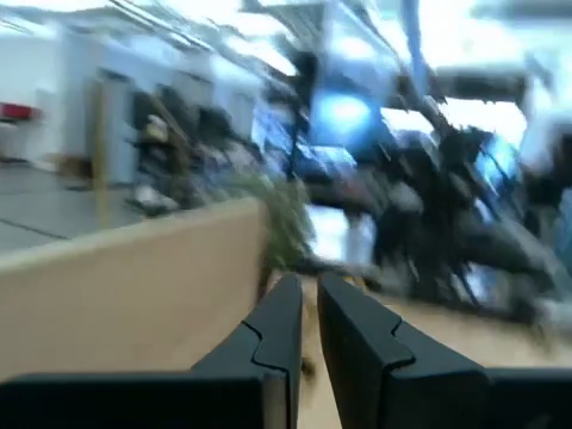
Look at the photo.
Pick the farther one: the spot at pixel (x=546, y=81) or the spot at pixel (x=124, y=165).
the spot at pixel (x=124, y=165)
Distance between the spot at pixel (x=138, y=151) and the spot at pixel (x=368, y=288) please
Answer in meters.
4.00 metres
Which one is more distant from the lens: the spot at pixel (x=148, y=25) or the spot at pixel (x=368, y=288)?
the spot at pixel (x=148, y=25)
